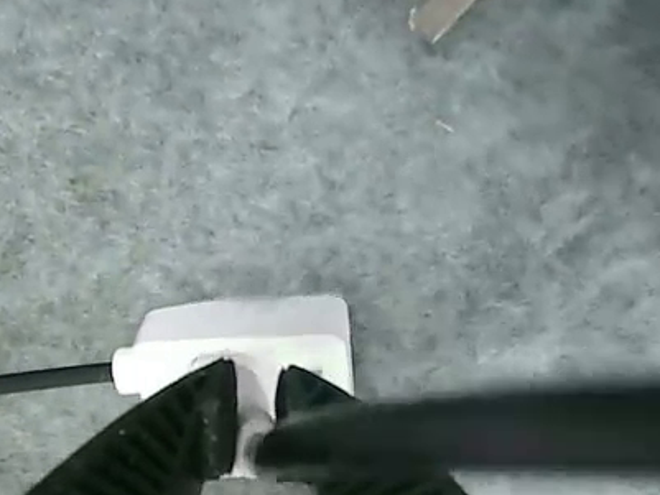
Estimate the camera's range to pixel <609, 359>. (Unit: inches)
7.3 inches
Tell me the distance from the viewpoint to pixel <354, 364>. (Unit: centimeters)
18.6 centimeters
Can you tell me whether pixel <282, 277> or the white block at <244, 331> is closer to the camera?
the white block at <244, 331>
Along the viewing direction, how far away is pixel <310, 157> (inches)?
6.4 inches
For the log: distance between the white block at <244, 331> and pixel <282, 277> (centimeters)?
2.7 centimeters
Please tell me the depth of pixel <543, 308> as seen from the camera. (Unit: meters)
0.178 meters
